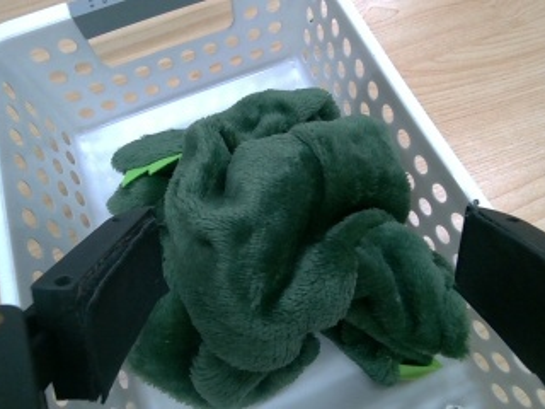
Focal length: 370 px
Q: The white basket at pixel x=12, y=171 and pixel x=474, y=292: which of them is farther from the lens? Reply in plain English.
A: That would be the white basket at pixel x=12, y=171.
Q: Distance of the white basket at pixel x=12, y=171 relative to the green cloth at pixel x=285, y=237? Reply in plain English.
A: Looks like 12.3 centimeters.
Q: Which sits further from the lens, the green cloth at pixel x=285, y=237 or pixel x=349, y=26? Reply in plain English.
A: Pixel x=349, y=26.
Q: In this picture, how far from the camera is pixel x=441, y=357? Reply in plain English.
A: That's 18.2 centimeters.
Q: ok so pixel x=92, y=167 and pixel x=74, y=46, which one is further away from the camera in this shot
Reply in plain English.
A: Pixel x=92, y=167 lies farther out.
